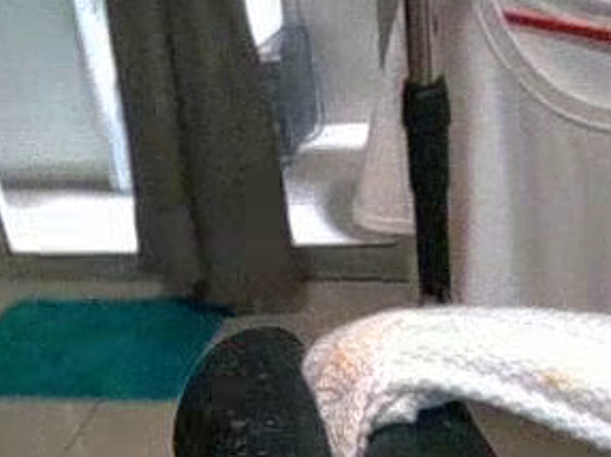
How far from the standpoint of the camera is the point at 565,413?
0.071 meters

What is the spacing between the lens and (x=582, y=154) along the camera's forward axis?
577mm

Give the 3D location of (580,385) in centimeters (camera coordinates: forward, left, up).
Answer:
(7.1, -2.2, -1.3)

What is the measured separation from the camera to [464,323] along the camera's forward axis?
7.5 cm

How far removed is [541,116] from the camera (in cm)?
59.5

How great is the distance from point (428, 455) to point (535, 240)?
59.3cm

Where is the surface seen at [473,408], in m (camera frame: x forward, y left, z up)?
(0.073, -0.014, -0.015)

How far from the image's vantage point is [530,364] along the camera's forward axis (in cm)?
7.2

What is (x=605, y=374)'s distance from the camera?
0.235ft

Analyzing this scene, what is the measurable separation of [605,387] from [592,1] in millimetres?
518

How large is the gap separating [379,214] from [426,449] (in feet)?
2.096

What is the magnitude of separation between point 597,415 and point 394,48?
586 mm

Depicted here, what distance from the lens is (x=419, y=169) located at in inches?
24.03

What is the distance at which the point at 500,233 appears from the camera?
66.1 cm

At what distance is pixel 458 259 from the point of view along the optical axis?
2.269 feet

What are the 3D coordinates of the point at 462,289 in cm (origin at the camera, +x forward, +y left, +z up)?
(69.8, -12.4, -5.0)
